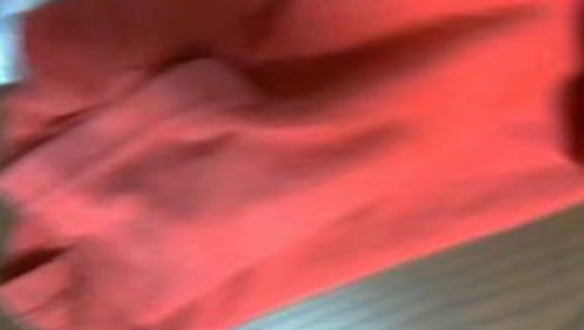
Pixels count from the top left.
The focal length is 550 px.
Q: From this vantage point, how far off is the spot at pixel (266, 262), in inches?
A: Roughly 8.5 in from the viewpoint.
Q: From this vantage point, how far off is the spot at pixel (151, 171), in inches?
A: Roughly 7.7 in from the viewpoint.
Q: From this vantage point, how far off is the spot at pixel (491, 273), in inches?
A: Roughly 9.6 in from the viewpoint.
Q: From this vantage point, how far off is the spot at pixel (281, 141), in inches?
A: Roughly 7.7 in from the viewpoint.
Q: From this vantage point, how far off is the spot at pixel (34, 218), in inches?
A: Roughly 7.7 in from the viewpoint.
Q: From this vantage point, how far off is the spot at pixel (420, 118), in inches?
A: Roughly 7.9 in from the viewpoint.
